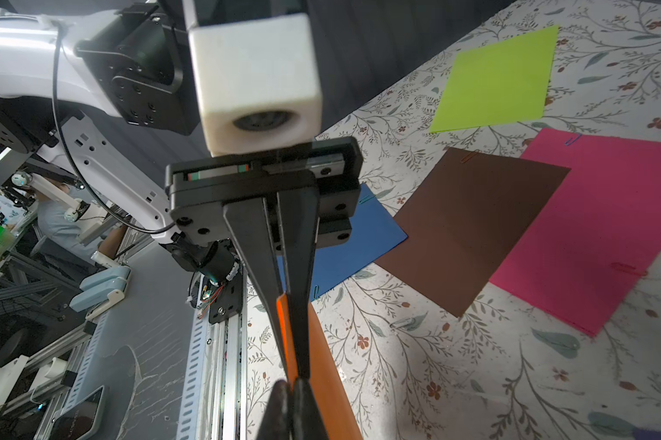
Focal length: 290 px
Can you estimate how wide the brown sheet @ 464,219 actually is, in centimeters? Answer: 20.8 centimeters
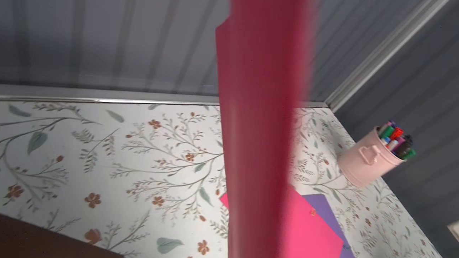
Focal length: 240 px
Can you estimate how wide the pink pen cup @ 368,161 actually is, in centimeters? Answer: 11.0 centimeters
